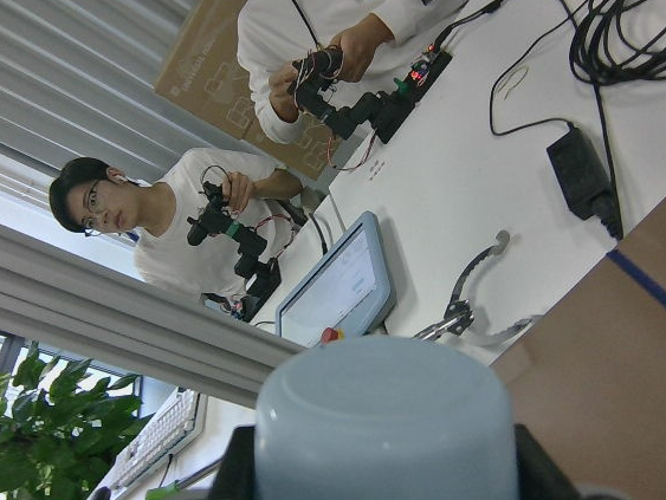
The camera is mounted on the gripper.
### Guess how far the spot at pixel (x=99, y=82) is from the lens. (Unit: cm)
The spot at pixel (x=99, y=82) sits about 302.1 centimetres away.

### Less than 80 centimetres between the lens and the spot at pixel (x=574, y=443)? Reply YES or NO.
YES.

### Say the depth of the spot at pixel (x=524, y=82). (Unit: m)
The camera is 0.799 metres from the spot at pixel (x=524, y=82).

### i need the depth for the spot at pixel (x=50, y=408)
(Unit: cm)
Looks like 267.9 centimetres.

